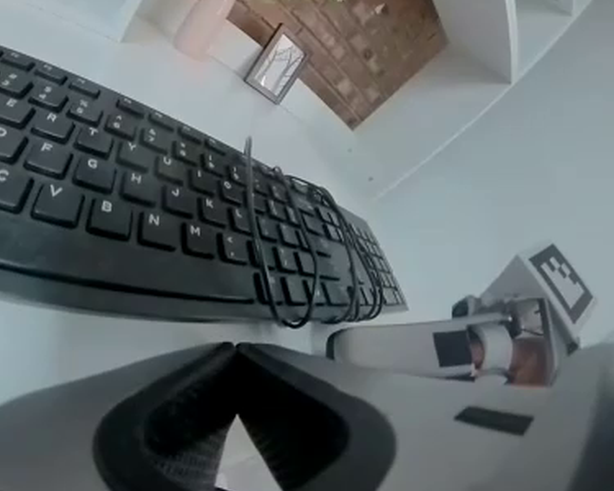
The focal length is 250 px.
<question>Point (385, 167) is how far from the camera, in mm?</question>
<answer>Approximately 712 mm</answer>
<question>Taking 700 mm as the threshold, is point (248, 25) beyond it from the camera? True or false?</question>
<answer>False</answer>
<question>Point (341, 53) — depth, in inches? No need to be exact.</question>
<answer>Approximately 23 in</answer>
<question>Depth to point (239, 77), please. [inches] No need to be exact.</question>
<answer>Approximately 17 in</answer>
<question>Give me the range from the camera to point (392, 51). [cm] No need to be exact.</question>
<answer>Approximately 65 cm</answer>
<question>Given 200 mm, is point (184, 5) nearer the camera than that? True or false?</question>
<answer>False</answer>
